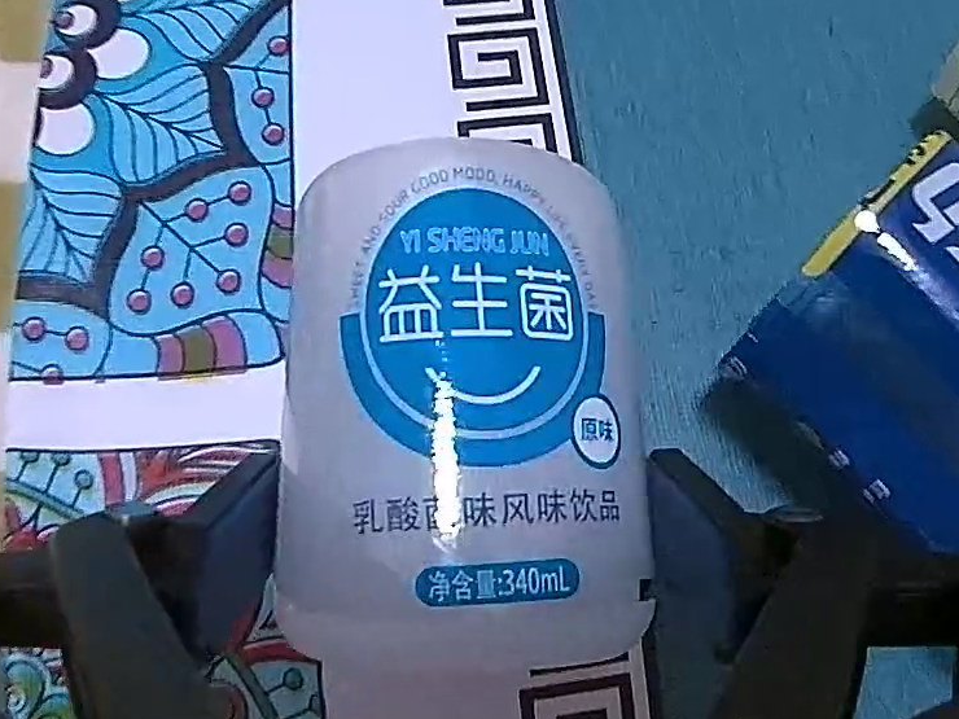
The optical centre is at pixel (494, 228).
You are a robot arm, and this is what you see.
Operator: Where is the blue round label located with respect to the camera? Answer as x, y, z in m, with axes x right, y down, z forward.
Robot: [0.000, 0.018, 0.126]
